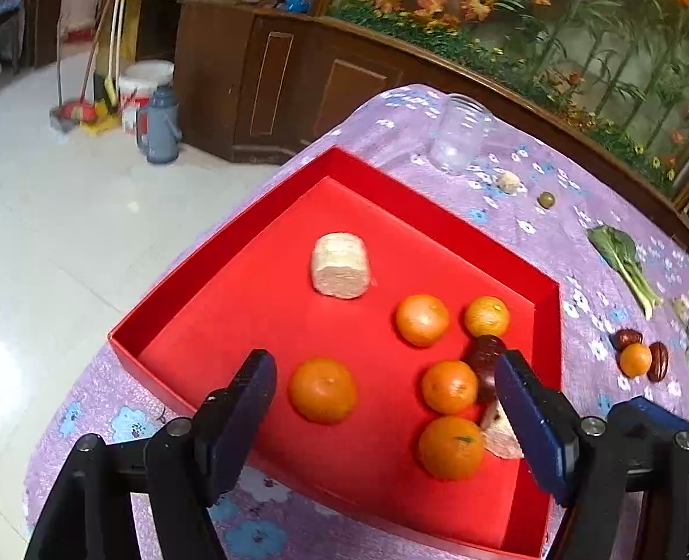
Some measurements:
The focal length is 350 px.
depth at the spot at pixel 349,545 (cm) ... 14
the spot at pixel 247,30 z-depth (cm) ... 108
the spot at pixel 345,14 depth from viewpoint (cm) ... 112
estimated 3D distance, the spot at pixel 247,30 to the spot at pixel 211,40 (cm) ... 19
